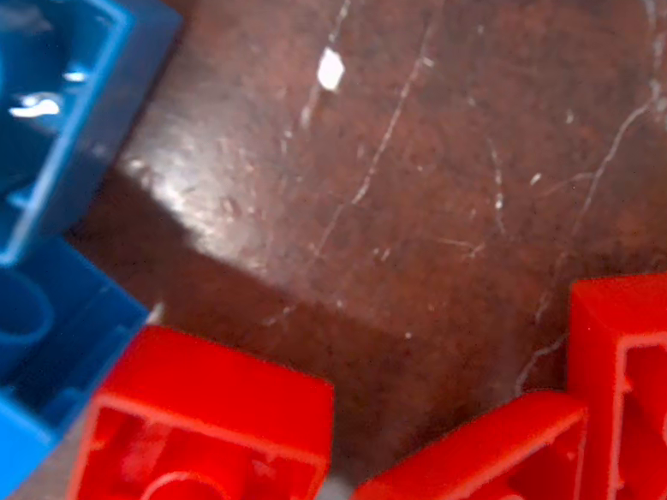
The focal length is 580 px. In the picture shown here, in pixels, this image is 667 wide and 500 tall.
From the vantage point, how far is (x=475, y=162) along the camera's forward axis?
0.09 metres

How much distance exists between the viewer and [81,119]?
69mm

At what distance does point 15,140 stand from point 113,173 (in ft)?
0.04

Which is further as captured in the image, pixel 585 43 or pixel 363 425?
pixel 363 425

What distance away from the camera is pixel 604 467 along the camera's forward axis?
82 mm

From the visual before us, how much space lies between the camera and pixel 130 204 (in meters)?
0.10

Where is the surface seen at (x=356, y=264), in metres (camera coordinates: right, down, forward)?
(0.005, 0.002, 0.097)

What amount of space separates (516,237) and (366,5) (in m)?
0.04

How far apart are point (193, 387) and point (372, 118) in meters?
0.04

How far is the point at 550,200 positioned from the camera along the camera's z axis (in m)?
0.09

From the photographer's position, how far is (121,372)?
85 mm

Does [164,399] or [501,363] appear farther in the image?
[501,363]

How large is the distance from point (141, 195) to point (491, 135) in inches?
2.17

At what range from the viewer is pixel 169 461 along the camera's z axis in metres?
0.09

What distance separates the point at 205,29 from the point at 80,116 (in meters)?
0.03

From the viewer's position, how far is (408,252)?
96 mm

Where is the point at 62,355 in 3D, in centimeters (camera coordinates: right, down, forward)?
(-3.6, 1.4, 8.8)

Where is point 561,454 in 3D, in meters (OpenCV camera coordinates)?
(0.035, 0.029, 0.084)

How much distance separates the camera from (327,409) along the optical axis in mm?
93

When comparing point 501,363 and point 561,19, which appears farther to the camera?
point 501,363

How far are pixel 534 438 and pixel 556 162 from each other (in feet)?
0.13
